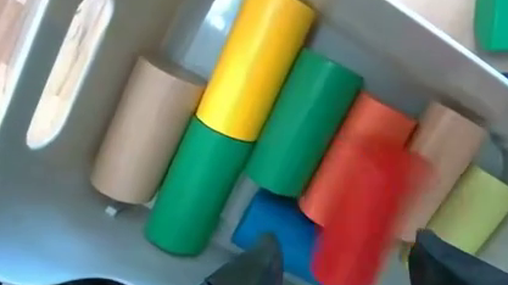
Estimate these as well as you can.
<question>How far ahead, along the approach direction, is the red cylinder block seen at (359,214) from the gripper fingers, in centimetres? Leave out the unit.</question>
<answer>4.9</answer>
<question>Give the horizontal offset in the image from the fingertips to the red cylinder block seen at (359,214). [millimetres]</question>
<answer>11 to the right</answer>
